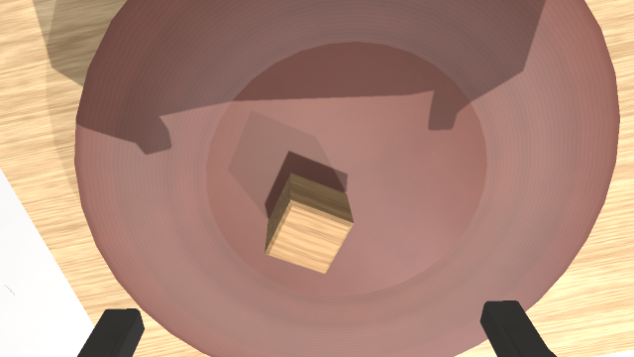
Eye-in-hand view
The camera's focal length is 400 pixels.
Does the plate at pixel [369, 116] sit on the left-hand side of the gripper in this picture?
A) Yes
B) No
B) No
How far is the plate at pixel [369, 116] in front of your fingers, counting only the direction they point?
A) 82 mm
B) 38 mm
A) 82 mm
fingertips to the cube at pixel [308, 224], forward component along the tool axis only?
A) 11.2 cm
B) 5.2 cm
B) 5.2 cm
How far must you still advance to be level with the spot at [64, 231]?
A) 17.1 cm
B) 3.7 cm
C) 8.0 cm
C) 8.0 cm
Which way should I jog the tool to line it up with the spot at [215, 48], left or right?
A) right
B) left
B) left
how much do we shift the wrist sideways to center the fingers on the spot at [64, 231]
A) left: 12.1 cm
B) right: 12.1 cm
A) left: 12.1 cm
